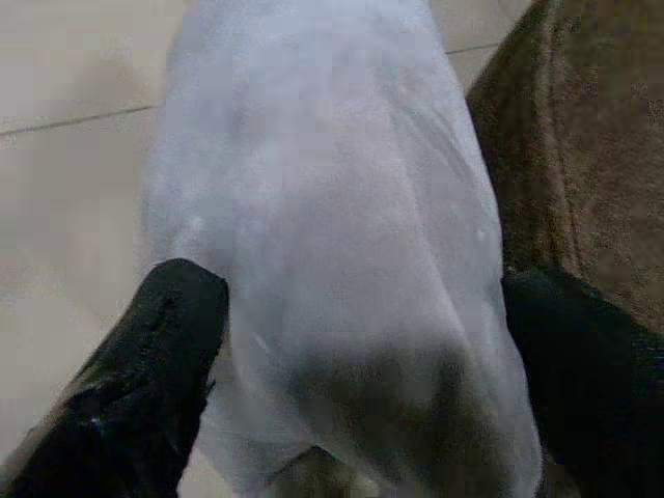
Work out how far pixel (288, 363) is from the camera's viewpoint.
=> 8.6 centimeters
Work out how far pixel (348, 335) is from the camera's viewpoint.
=> 7.6 centimeters
Work out how far pixel (51, 347) is from the camera's viewpoint.
=> 42.0 centimeters
Work out how far pixel (446, 297) is from the camera's viewpoint.
=> 7.4 centimeters
Work out how far pixel (452, 224) is from the camera's viewpoint.
=> 8.1 centimeters
